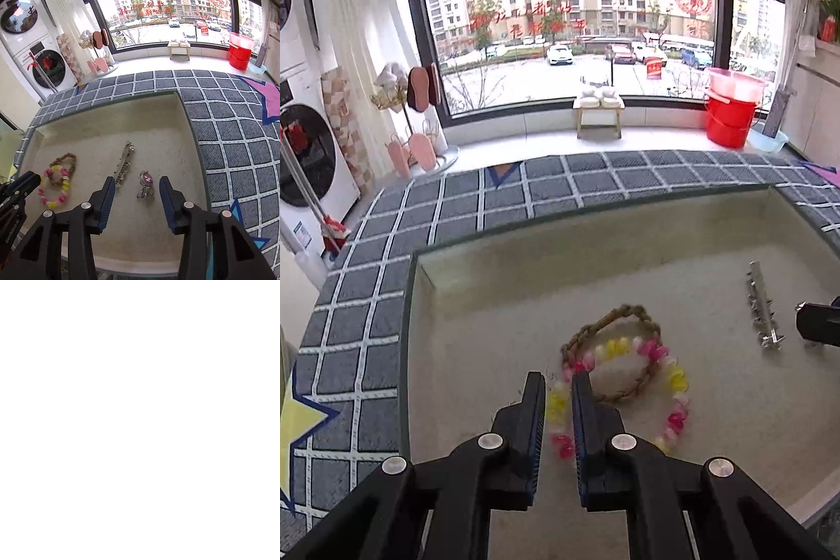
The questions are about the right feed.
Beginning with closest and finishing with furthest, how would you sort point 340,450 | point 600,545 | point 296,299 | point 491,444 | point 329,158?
point 491,444
point 600,545
point 340,450
point 296,299
point 329,158

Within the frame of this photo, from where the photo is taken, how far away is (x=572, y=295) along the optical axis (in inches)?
7.56

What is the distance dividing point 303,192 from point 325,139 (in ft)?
2.01

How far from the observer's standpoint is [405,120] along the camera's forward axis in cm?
142.0

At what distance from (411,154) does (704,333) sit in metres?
1.69

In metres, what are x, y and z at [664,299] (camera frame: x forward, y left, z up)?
(0.184, -0.064, -0.011)

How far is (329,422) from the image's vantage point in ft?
0.47

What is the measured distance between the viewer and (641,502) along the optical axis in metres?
0.05

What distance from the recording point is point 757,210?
0.22 m

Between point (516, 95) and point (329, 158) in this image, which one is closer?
point (329, 158)

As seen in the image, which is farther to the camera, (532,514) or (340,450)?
(340,450)

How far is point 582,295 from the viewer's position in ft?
0.63

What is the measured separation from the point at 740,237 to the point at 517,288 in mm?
176

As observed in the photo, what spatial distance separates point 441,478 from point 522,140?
1.86m

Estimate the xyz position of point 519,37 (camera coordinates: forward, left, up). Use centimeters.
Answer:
(137.7, 22.6, 139.2)

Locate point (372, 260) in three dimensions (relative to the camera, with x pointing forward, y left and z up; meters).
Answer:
(0.237, 0.163, 0.019)

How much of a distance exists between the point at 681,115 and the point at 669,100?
0.12 m

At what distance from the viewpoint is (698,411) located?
0.14 meters

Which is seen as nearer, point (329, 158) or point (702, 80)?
point (329, 158)

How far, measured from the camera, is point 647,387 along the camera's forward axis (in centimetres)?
14.5

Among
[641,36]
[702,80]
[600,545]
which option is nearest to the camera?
[600,545]

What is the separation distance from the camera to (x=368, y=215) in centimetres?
28.8

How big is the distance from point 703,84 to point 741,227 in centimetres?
198.9
